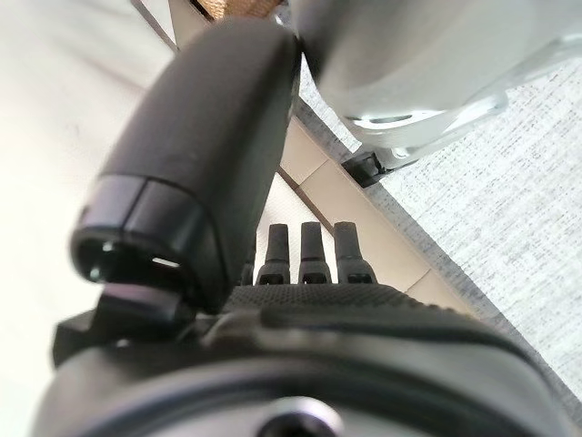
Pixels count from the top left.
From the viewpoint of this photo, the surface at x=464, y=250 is 0.60 m away.
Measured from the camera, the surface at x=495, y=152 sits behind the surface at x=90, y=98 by 0.17 m.
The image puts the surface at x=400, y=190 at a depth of 0.61 m.
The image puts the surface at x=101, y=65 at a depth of 0.40 m.
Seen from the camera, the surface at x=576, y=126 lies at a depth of 0.51 m.
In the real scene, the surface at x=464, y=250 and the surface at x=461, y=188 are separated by 0.13 m, point to point.
